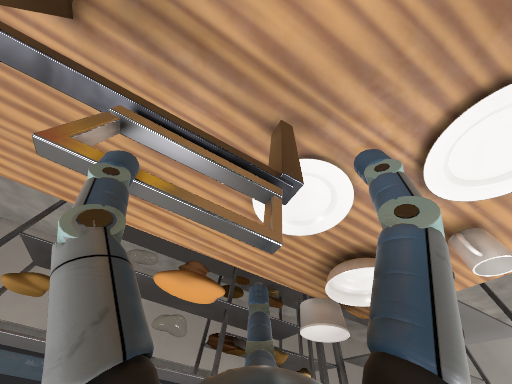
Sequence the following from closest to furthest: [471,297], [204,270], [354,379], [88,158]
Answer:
[88,158]
[204,270]
[471,297]
[354,379]

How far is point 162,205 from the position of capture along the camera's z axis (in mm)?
124

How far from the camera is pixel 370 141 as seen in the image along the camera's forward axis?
38.2 centimetres

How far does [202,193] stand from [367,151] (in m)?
0.465

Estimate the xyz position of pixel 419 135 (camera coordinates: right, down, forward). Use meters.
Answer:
(0.333, -0.115, 0.365)

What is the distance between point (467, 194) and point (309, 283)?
56.7 centimetres

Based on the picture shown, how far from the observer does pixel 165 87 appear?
0.361 m

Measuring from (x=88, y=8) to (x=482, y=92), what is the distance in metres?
0.690

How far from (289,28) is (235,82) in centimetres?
12.1

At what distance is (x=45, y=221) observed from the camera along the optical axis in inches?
84.27

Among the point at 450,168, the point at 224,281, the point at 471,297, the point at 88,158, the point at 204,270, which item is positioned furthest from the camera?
the point at 471,297

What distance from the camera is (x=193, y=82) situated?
0.350m

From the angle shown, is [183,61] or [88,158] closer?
[88,158]

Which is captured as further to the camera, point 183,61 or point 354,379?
point 354,379

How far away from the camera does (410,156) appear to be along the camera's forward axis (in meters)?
0.392

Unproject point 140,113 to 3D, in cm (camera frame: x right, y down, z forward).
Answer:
(-10.9, -7.4, 16.9)

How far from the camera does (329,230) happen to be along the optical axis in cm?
55.1

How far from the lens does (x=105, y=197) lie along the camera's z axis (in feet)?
0.236

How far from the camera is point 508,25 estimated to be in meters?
0.264

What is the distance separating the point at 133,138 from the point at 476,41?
500mm

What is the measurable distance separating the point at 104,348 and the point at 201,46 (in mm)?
406

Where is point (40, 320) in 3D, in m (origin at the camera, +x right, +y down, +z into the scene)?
(-2.157, 1.286, 1.795)
